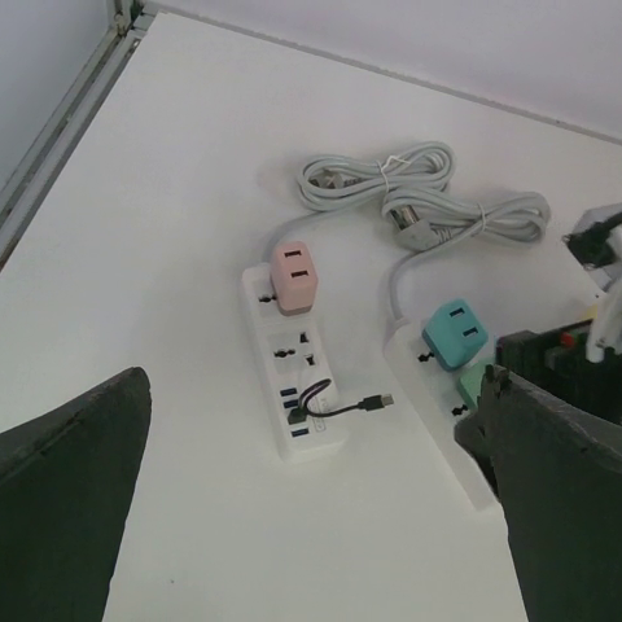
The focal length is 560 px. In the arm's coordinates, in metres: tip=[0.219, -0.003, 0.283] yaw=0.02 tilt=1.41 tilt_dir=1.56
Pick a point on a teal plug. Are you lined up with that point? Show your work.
Teal plug: at (456, 337)
Where the gripper would land, going straight down: (248, 538)
Gap right in the picture ≈ 0.142 m
Gap up in the picture ≈ 0.132 m
Picture right, in the arm's axes = (cos(yaw), sin(yaw)) = (cos(0.02), sin(0.02)) = (1.000, 0.020)
Picture up, in the arm's axes = (-sin(yaw), cos(yaw)) = (-0.020, 1.000)
Move = gap right · picture right + gap up · picture up = 0.142 · (1.000, 0.020) + 0.132 · (-0.020, 1.000) = (0.139, 0.135) m
New position = tip + move = (0.219, -0.003) + (0.139, 0.135) = (0.358, 0.132) m
Distance to move = √(0.139² + 0.135²) = 0.194 m
Lined up (within 0.02 m)? 0.194 ≥ 0.02, so no
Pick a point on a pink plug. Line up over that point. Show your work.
Pink plug: at (292, 264)
Where the gripper would land, going straight down: (248, 538)
Gap right in the picture ≈ 0.018 m
Gap up in the picture ≈ 0.179 m
Picture right, in the arm's axes = (cos(yaw), sin(yaw)) = (cos(0.02), sin(0.02)) = (1.000, 0.020)
Picture up, in the arm's axes = (-sin(yaw), cos(yaw)) = (-0.020, 1.000)
Move = gap right · picture right + gap up · picture up = 0.018 · (1.000, 0.020) + 0.179 · (-0.020, 1.000) = (0.014, 0.179) m
New position = tip + move = (0.219, -0.003) + (0.014, 0.179) = (0.233, 0.176) m
Distance to move = √(0.014² + 0.179²) = 0.180 m
Lined up before the move (within 0.02 m)? 0.180 ≥ 0.02, so no
